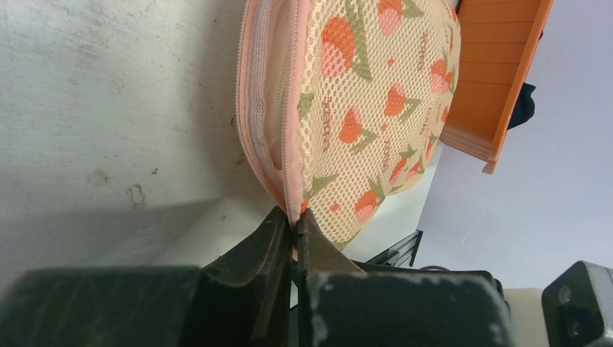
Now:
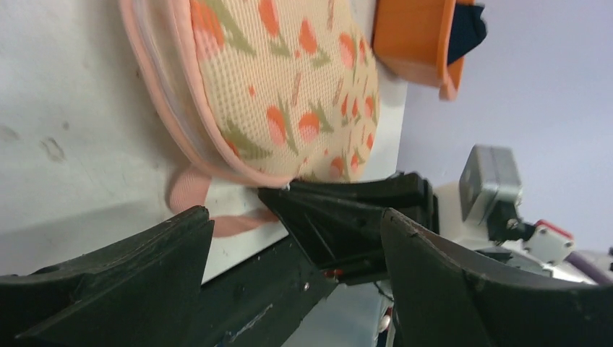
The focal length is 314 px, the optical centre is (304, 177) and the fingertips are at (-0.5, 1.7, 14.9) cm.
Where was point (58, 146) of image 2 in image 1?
[142, 193]
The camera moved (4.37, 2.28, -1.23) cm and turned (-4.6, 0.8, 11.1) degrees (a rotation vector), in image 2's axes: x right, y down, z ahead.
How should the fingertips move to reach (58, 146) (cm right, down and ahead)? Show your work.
Match in image 1: (142, 193)
Lens distortion: small
With the camera's turn undone = (142, 193) rotated by (4.6, -0.8, -11.1) degrees = (141, 199)
Disparity in x = 141 - 58 = 83 px
Pixels from centre = 141 - 304 = -163 px
Depth = (focal length · move right - pixels from centre · move ahead) / disparity = (314 · 4.37 - (-163) · (-1.23)) / 83 = (1372.18 - 200.49) / 83 = 1171.69 / 83 = 14.1 cm
Right of the camera ≈ -11.2 cm
Down from the camera ≈ -1.4 cm
From the fingertips = (right, down, depth) - fingertips = (-11.2, -1.4, 14.1) - (-0.5, 1.7, 14.9) = (-10.7, -3.1, -0.8) cm
Between the fingers? no
